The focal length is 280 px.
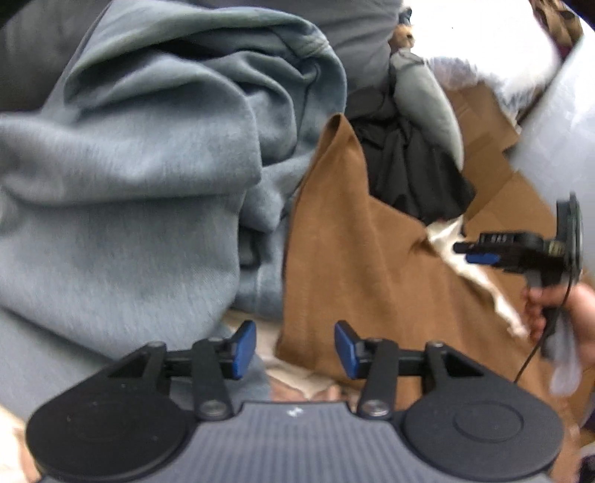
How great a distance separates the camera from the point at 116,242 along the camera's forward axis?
0.13m

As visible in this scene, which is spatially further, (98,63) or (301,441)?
(98,63)

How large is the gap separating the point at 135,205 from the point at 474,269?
0.52m

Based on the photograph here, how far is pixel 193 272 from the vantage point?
0.15 metres

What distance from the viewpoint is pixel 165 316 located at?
0.13 meters

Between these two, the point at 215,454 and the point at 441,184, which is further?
the point at 441,184

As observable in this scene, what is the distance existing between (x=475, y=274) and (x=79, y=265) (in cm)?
54.4

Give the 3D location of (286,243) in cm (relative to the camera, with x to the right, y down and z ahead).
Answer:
(-0.5, -1.1, 18.4)

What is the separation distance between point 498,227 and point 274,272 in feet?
2.04

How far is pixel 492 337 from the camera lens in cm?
32.3

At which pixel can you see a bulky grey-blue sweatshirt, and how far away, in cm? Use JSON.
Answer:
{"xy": [141, 178], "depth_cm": 10.6}

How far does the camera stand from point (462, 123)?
0.51m

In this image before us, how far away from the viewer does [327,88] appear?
18.8 cm

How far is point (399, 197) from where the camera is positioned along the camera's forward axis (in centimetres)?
32.1

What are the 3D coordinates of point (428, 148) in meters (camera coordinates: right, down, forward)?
(0.212, -0.174, 0.369)

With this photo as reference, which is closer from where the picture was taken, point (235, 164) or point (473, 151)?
point (235, 164)

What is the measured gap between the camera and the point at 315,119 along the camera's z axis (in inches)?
7.71

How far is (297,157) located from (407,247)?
165mm

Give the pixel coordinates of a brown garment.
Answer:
[357, 267]
